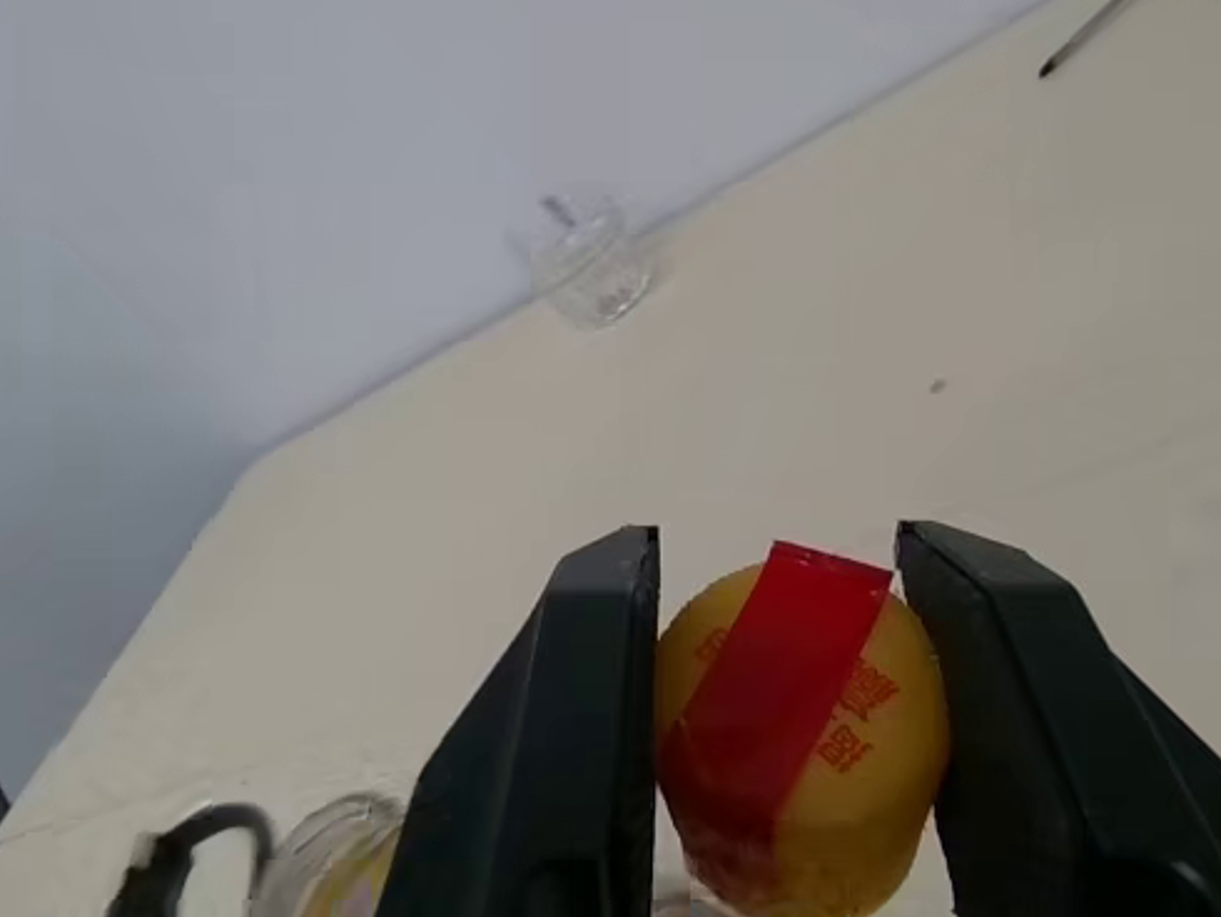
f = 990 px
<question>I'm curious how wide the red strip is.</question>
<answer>0.4 in</answer>
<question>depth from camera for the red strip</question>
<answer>3.0 in</answer>
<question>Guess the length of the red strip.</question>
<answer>1.0 in</answer>
